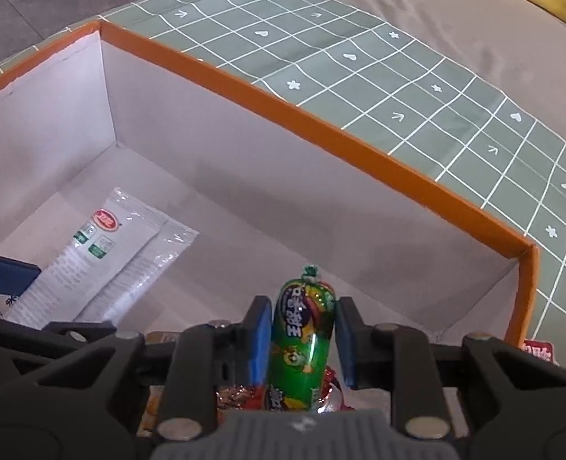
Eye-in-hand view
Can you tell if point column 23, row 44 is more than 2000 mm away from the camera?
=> Nope.
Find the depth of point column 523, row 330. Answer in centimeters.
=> 14.6 cm.
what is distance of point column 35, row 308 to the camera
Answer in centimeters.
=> 18.6 cm.
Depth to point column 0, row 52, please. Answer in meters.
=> 1.035 m.
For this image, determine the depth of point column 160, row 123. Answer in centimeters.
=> 26.9 cm.
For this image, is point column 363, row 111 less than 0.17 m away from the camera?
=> Nope.
